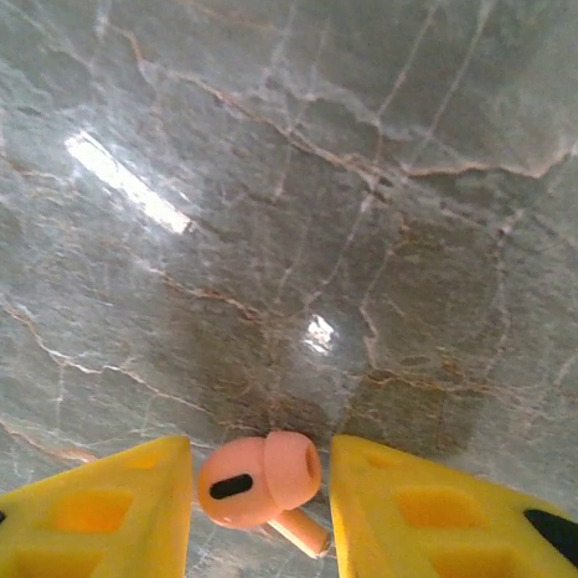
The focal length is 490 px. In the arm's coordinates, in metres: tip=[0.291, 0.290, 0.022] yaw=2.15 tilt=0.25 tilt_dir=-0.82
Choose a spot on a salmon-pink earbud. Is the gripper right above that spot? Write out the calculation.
Salmon-pink earbud: pixel (257, 480)
Spot straight below the gripper: (261, 458)
Offset right in the image ~ 0.001 m
Offset up in the image ~ 0.003 m
Image right, in the arm's axes = (cos(yaw), sin(yaw)) = (cos(2.15), sin(2.15)) = (-0.547, 0.837)
Image up, in the arm's axes = (-sin(yaw), cos(yaw)) = (-0.837, -0.547)
Move = offset right * image right + offset up * image up = 0.001 * (-0.547, 0.837) + 0.003 * (-0.837, -0.547) = (-0.003, -0.001) m
New position = tip + move = (0.291, 0.290) + (-0.003, -0.001) = (0.288, 0.289) m
Distance to move = sqrt((-0.003)**2 + (-0.001)**2) = 0.003 m
Lined up (within 0.02 m)? 0.003 < 0.02, so yes
